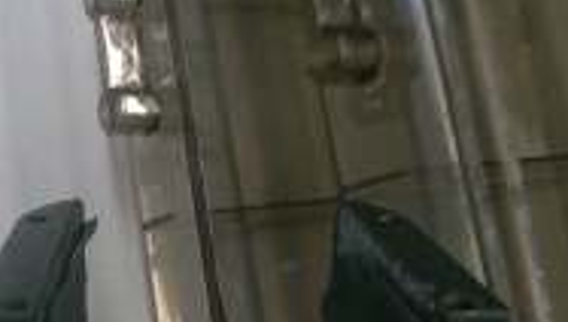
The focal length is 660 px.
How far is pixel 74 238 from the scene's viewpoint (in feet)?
0.29

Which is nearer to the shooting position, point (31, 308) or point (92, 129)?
point (31, 308)

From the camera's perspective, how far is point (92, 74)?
0.19 metres

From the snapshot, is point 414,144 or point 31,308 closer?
point 31,308

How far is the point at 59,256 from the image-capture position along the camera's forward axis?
3.21 inches

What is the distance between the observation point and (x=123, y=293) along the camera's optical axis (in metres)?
0.18

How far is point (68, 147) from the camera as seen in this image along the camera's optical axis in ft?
0.59

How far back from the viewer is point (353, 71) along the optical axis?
127mm

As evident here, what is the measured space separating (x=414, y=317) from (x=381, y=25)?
66mm

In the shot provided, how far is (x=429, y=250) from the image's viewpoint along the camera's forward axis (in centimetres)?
8.7

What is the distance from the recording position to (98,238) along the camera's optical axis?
7.08 inches

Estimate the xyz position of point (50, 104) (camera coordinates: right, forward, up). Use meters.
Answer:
(-0.066, 0.181, 0.016)

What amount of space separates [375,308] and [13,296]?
0.148 ft

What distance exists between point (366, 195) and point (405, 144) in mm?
14

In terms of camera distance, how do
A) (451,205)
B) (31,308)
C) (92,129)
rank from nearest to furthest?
(31,308)
(451,205)
(92,129)

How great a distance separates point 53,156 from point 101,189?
17mm

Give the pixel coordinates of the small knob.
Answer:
(123,74)

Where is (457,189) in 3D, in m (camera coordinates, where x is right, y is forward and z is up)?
(0.028, 0.118, -0.005)
